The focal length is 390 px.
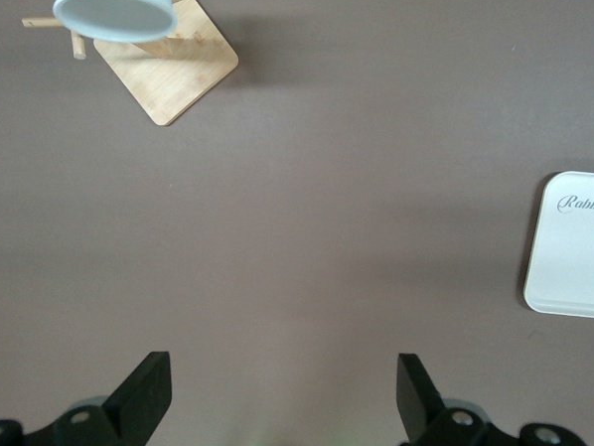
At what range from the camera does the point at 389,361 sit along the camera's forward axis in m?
0.634

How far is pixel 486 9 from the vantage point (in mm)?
535

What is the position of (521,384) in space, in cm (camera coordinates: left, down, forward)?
(-37.5, 27.0, 62.1)

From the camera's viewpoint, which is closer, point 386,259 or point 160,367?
point 160,367

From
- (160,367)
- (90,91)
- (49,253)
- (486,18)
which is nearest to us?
(160,367)

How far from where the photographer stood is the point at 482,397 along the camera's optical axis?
631 mm

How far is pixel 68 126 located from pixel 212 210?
26.1 centimetres

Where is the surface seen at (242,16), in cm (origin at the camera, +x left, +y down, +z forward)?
(7.9, -30.1, 56.4)

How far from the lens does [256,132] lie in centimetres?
59.0

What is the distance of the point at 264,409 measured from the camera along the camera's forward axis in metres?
0.668

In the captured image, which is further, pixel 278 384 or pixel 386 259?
pixel 278 384

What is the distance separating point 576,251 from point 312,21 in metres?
0.529

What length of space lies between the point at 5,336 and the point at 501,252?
0.852m

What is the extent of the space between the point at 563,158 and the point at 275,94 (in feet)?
1.442

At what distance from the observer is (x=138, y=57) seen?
0.576 meters

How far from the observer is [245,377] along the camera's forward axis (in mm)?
661

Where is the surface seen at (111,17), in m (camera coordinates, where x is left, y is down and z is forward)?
(0.162, -0.180, 0.342)

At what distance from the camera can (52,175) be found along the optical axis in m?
0.629

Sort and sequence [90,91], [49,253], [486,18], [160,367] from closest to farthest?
[160,367] → [486,18] → [90,91] → [49,253]

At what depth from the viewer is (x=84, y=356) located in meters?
0.679

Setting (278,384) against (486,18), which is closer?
(486,18)

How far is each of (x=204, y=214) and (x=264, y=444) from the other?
1.392 ft

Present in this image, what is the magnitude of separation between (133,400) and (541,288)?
0.638m
